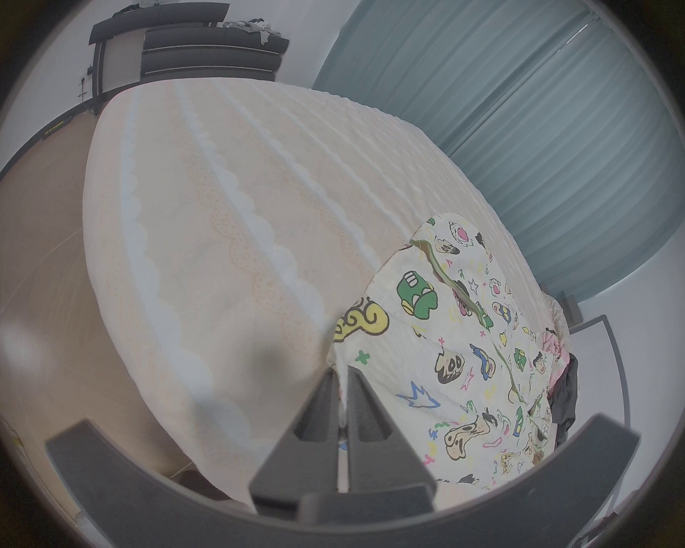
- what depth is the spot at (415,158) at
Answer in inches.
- approximately 17.5 in
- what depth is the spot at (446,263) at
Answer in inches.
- approximately 8.2 in
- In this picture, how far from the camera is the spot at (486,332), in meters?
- approximately 0.183 m
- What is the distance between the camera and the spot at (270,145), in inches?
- approximately 7.0 in
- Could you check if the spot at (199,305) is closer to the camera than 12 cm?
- yes
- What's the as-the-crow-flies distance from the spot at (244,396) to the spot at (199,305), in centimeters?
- approximately 5.4 cm
